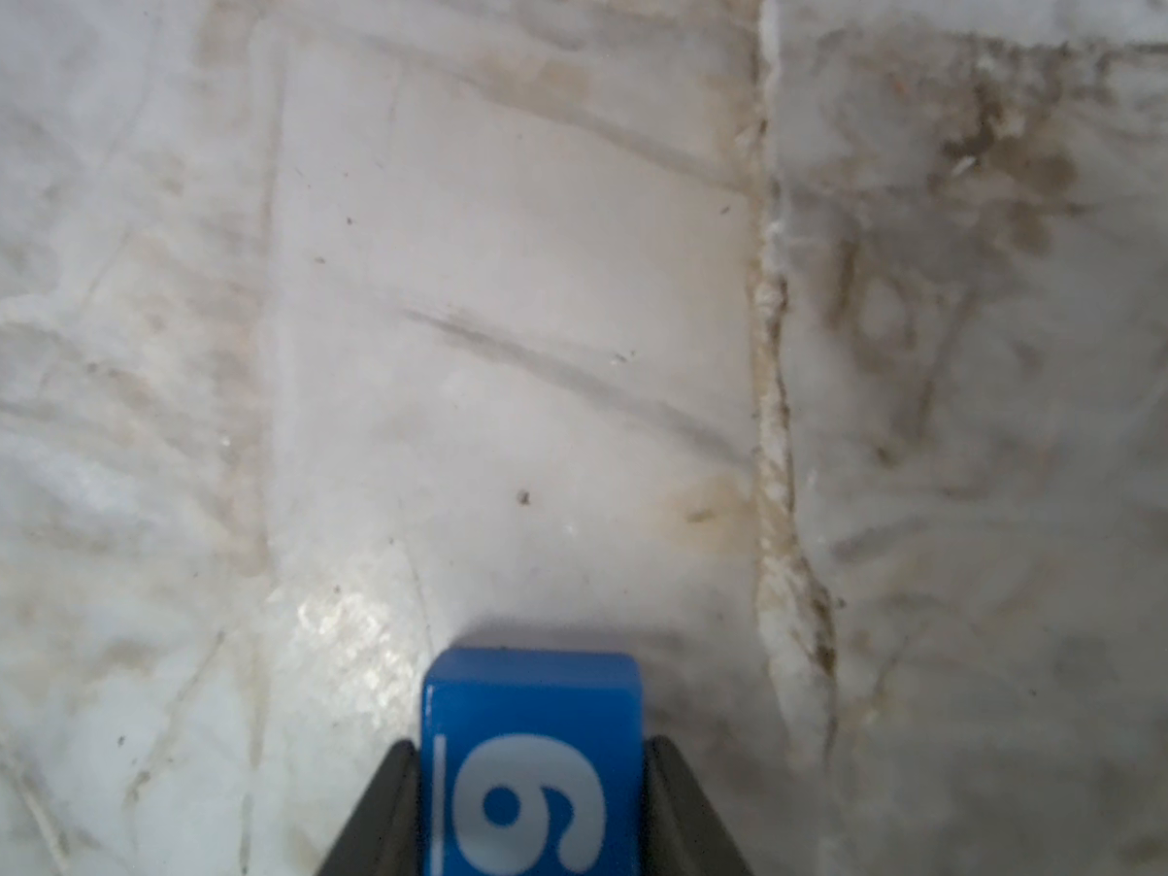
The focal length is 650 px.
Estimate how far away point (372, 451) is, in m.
0.106
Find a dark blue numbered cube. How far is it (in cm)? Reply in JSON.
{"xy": [530, 719], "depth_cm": 8.4}
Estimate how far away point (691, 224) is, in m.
0.103
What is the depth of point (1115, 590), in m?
0.093
